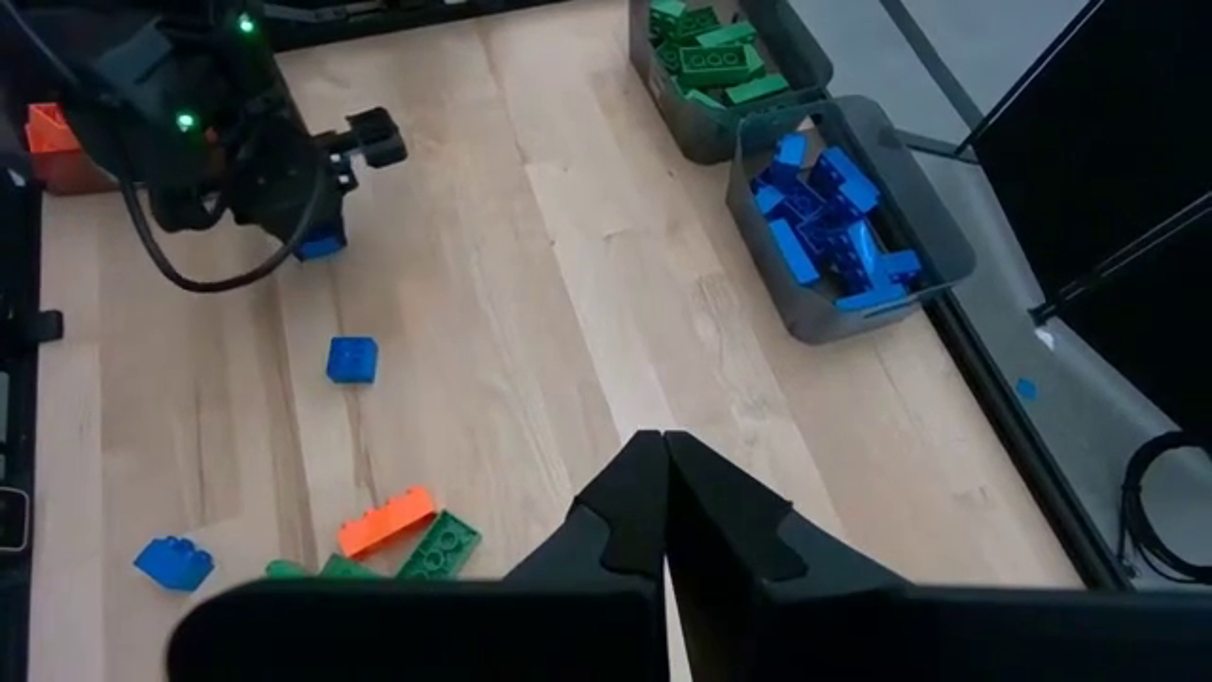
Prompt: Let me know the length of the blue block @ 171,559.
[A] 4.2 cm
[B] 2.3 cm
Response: A

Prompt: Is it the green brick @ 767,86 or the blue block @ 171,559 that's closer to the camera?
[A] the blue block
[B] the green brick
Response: A

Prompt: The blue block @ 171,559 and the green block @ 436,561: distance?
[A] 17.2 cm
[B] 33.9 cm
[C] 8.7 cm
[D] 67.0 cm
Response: A

